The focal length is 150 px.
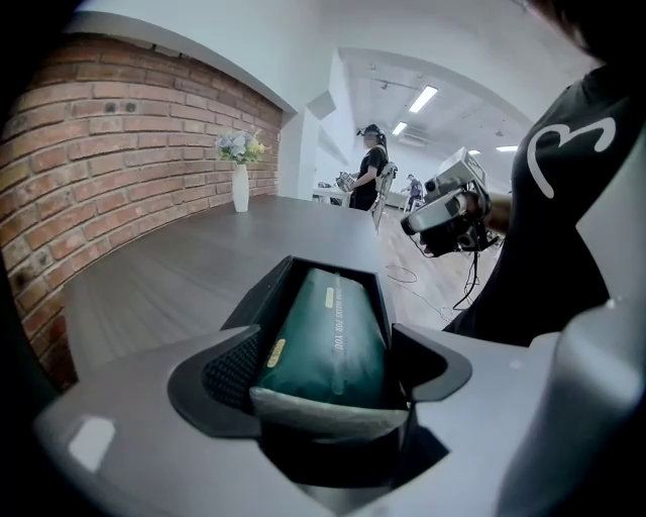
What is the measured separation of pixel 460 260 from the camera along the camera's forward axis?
7.581ft

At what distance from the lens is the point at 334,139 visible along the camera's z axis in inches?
83.13

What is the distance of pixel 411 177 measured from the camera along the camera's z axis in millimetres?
3898

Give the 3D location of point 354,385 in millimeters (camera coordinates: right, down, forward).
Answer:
(15, 67, 64)

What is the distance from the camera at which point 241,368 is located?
67mm

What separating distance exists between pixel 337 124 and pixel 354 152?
2507mm

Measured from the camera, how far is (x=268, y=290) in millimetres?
143

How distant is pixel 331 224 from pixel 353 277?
459 mm

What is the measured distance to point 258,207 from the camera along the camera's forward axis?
705mm

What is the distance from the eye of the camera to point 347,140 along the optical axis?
3.160 meters

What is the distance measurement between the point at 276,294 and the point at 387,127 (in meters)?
5.898

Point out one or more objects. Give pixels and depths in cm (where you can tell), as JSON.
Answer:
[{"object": "packet", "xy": [333, 338], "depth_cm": 9.1}, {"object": "container", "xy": [264, 294]}]

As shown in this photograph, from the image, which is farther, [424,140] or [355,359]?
[424,140]

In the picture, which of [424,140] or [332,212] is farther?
[424,140]

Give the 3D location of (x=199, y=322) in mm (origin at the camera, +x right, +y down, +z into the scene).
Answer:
(-186, 99, 177)

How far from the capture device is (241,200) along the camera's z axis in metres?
0.596

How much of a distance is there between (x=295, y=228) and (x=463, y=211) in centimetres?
47.5

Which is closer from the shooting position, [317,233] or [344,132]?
[317,233]
